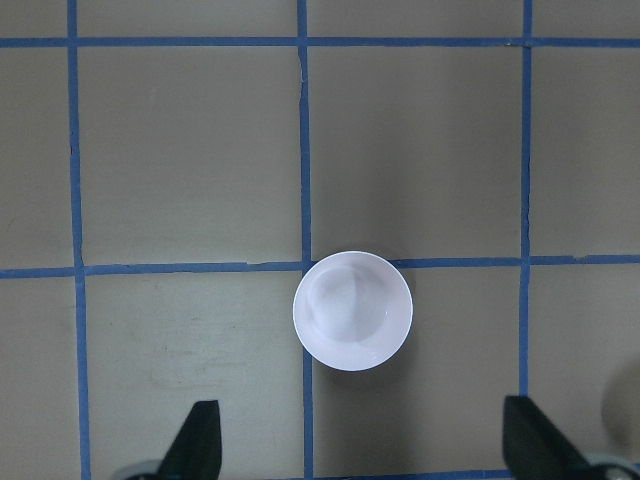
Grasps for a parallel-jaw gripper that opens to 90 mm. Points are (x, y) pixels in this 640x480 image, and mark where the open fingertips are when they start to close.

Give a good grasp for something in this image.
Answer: [[369, 294], [407, 272]]

